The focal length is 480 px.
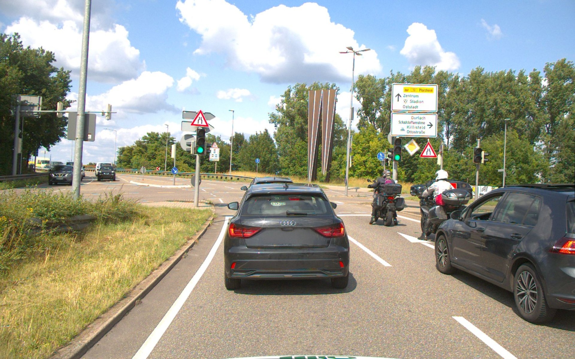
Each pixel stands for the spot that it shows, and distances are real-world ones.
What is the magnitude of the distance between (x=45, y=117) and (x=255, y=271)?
43.8 metres

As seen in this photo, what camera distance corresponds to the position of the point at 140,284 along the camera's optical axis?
6.50m

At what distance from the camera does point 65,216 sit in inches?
351

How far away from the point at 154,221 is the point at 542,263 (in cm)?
1079

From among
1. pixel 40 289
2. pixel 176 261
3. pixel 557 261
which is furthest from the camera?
pixel 176 261

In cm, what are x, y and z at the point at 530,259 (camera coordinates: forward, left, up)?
(564, -277, -92)

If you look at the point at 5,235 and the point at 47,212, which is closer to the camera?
the point at 5,235

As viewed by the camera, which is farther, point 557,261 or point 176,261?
point 176,261

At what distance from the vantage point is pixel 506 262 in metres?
5.98

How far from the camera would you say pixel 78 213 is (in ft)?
31.7

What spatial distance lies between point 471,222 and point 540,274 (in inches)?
80.5

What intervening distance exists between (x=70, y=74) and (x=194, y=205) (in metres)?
40.0

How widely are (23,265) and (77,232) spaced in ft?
8.87

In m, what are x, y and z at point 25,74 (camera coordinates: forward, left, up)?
(42.64, 23.51, 8.55)

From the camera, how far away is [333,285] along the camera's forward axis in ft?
20.4

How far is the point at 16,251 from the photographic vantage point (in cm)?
665

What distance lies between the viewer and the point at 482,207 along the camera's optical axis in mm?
7236

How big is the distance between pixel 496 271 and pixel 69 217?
24.6 ft

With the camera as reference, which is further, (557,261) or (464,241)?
(464,241)

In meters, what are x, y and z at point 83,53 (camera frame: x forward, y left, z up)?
(10.76, 4.64, 2.62)

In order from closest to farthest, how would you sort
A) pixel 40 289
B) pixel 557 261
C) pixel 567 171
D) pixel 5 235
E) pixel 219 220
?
1. pixel 557 261
2. pixel 40 289
3. pixel 5 235
4. pixel 219 220
5. pixel 567 171

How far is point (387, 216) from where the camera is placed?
1500 cm

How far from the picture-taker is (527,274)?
5547 mm
